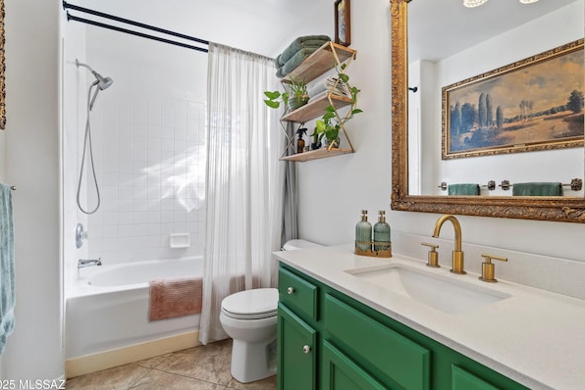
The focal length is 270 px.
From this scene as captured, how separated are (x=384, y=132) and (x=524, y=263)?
2.89ft

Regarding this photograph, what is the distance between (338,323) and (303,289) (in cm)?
24

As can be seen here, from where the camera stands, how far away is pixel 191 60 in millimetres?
2866

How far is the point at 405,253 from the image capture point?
1.38m

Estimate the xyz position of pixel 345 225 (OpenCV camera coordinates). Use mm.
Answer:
(354, 207, 1841)

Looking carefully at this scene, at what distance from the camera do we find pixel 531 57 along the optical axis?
95cm

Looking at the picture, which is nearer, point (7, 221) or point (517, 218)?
point (517, 218)

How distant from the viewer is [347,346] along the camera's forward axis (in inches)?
37.2

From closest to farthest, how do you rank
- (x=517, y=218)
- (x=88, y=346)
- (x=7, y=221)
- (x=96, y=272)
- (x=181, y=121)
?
1. (x=517, y=218)
2. (x=7, y=221)
3. (x=88, y=346)
4. (x=96, y=272)
5. (x=181, y=121)

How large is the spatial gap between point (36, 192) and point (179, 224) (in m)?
1.34

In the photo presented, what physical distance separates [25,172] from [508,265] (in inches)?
94.5

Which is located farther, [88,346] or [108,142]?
[108,142]

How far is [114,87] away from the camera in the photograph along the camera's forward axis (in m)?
2.55

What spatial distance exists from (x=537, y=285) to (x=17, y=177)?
2.48m

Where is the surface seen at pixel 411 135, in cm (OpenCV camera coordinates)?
(60, -30, 137)

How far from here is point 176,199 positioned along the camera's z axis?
2837 mm

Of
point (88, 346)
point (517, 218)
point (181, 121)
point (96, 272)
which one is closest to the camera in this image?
point (517, 218)

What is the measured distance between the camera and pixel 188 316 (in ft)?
6.82

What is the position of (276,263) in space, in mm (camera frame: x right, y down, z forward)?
(-135, 574, 2307)

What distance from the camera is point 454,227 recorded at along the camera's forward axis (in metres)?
1.08

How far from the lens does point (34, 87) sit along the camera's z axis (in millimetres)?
1568

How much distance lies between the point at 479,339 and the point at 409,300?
23cm
